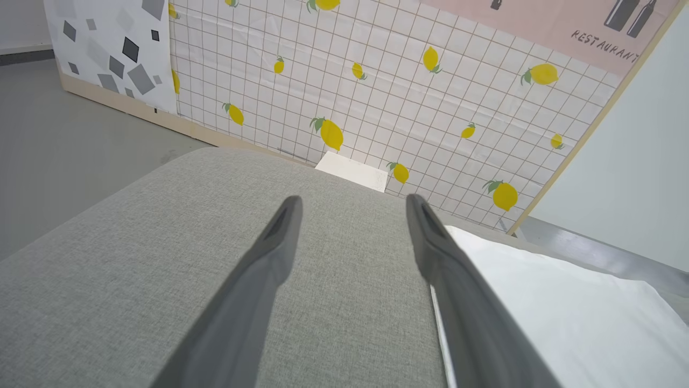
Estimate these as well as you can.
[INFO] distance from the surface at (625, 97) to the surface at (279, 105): 1.04 meters
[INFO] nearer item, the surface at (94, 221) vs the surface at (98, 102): the surface at (94, 221)
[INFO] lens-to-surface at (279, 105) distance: 0.83 meters
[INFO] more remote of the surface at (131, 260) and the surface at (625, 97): the surface at (625, 97)
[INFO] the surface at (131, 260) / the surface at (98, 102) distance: 1.19 meters
